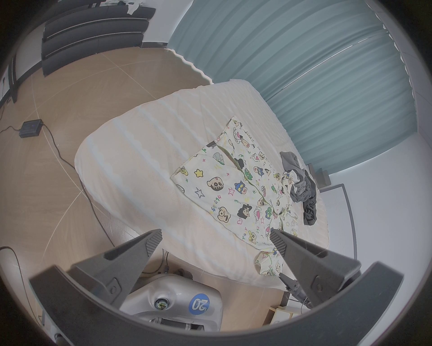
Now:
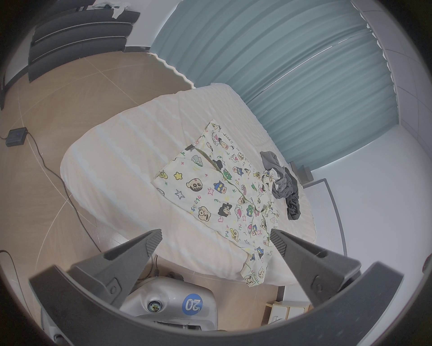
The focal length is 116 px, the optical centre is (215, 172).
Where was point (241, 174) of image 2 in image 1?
[261, 174]
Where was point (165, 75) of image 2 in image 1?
[183, 71]
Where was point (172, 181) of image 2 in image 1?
[192, 178]
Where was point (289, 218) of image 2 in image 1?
[305, 223]
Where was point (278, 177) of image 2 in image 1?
[297, 179]
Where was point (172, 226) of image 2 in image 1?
[189, 226]
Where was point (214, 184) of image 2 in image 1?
[235, 184]
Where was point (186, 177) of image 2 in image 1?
[207, 175]
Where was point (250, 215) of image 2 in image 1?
[269, 217]
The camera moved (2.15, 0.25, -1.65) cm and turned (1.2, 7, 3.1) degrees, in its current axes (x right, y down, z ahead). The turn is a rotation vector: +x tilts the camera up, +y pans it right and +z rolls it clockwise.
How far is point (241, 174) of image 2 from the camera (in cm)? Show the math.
In image 1: (261, 174)
Lens distortion: small
Without the rotation = (261, 174) rotated by (-1.2, -7, -3.1) degrees = (245, 174)
Parallax in x = 245 - 241 = 4 px, too small to triangulate
Depth ≈ 50.4 cm
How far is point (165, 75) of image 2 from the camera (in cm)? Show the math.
In image 1: (183, 71)
Lens distortion: too large to triangulate
Depth ≈ 115.1 cm
